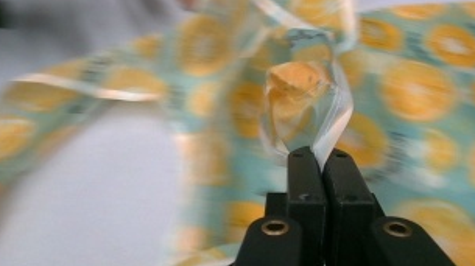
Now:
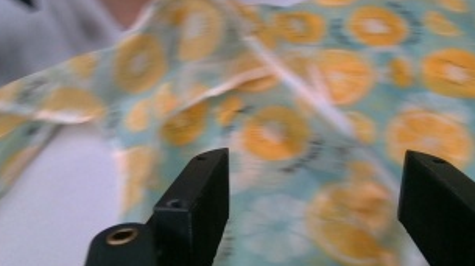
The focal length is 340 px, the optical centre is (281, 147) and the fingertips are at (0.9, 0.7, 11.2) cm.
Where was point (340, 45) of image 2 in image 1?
[419, 59]
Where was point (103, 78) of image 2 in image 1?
[166, 59]
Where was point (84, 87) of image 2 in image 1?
[149, 68]
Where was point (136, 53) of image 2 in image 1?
[200, 36]
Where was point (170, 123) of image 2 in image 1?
[237, 112]
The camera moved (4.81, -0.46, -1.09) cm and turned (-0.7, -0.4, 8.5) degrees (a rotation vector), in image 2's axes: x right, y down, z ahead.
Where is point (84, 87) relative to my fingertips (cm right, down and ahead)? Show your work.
Match in image 1: (149, 68)
Lens distortion: small
With the camera's turn undone = (149, 68) rotated by (0.7, 0.4, -8.5) degrees = (141, 84)
Disparity in x = 141 - 84 = 57 px
Pixels from centre = 141 - 281 = -140 px
Depth = (focal length * move right - pixels from centre * move ahead) / disparity = (340 * 4.81 - (-140) * (-1.09)) / 57 = (1635.4 - 152.6) / 57 = 1482.8 / 57 = 26.0 cm
Right of the camera = (x - centre x) * depth / focal length = (84 - 281) * 26.0 / 340 = -15.1 cm
Down from the camera = (y - centre y) * depth / focal length = (87 - 147) * 26.0 / 340 = -4.6 cm
Offset = (right, down, depth) - fingertips = (-15.1, -4.6, 26.0) - (0.9, 0.7, 11.2) = (-16.0, -5.3, 14.8) cm
Would closing now pinch that exact spot? no
